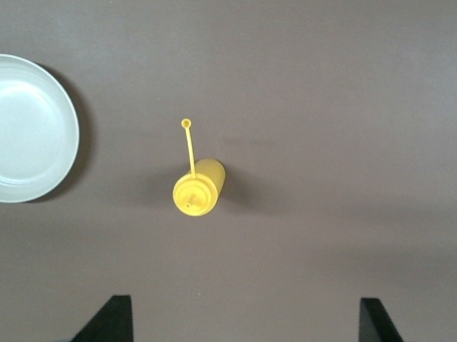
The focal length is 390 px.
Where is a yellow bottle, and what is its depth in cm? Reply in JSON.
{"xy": [197, 189], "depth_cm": 40.6}
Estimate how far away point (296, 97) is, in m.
0.545
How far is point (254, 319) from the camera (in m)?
0.590
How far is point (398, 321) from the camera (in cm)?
59.6
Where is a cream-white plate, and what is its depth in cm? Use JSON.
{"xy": [14, 118], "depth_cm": 53.3}
